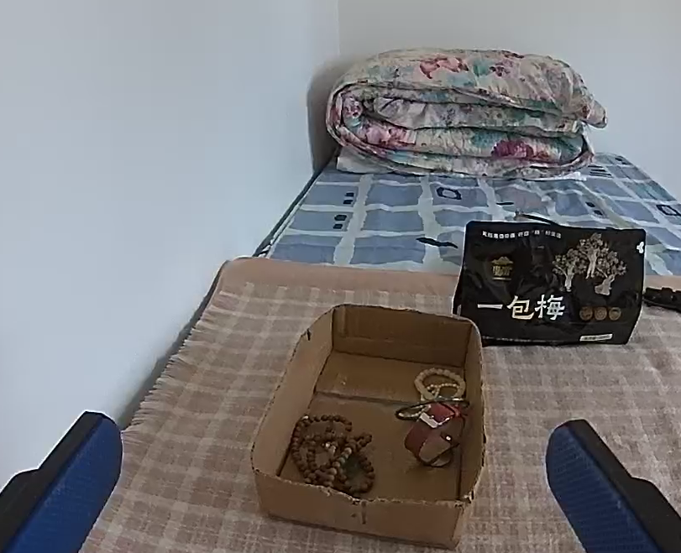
[request] Tell me how far into the scene the folded floral quilt located at (465, 114) sits, measured from the camera.
[reply] 1275 mm
[request] Find the depth of point (387, 223).
[reply] 1036 mm
[request] Where in the image do you see a black snack bag, and how far from the camera (in millimetres)?
[reply] (549, 286), 584 mm
[request] Nearer to camera: point (641, 461), or point (400, 519)?
[reply] Point (400, 519)
